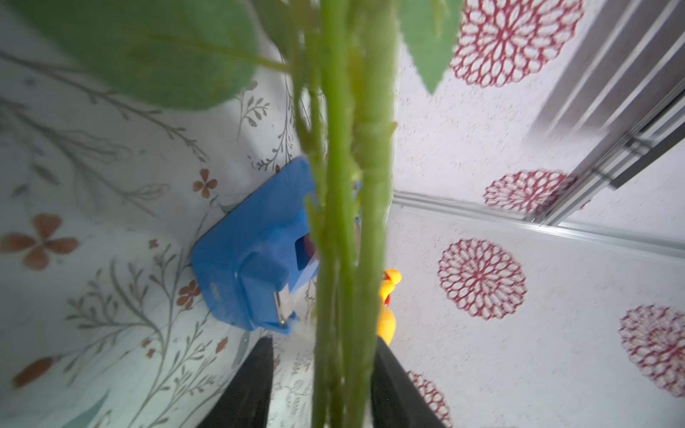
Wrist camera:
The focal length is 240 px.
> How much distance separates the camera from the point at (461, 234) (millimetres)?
Close to 689 mm.
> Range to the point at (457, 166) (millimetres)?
That's 597 mm.
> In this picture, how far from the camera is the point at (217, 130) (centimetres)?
Looks like 10.5 cm.
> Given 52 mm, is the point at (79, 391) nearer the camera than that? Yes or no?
No
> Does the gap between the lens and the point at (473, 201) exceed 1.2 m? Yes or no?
No
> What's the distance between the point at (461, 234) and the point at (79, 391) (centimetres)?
Looks like 77.3 cm.
